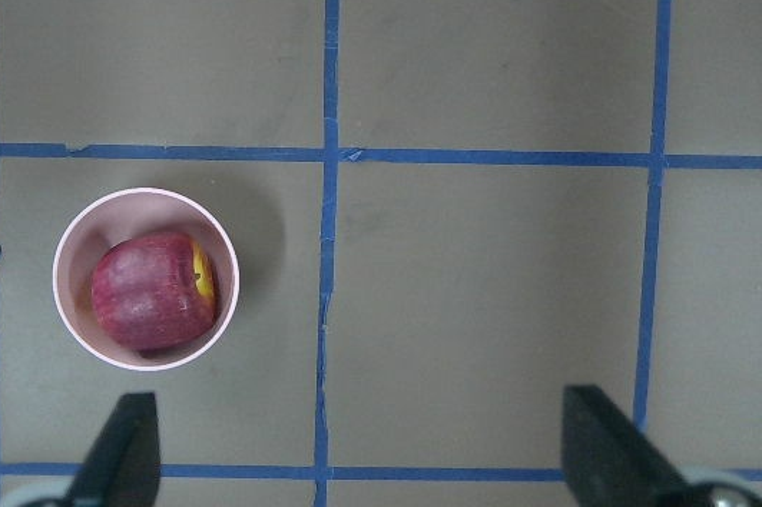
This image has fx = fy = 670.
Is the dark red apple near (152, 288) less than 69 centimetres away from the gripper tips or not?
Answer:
yes
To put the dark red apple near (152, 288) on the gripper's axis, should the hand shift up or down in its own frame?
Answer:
To aim directly at the dark red apple near (152, 288), the end effector must shift, in its own frame, down.
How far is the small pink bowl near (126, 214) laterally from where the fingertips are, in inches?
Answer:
For the small pink bowl near (126, 214): 5.5 inches left.
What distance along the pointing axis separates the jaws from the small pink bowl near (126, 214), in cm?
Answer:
About 30.5 centimetres along the axis.
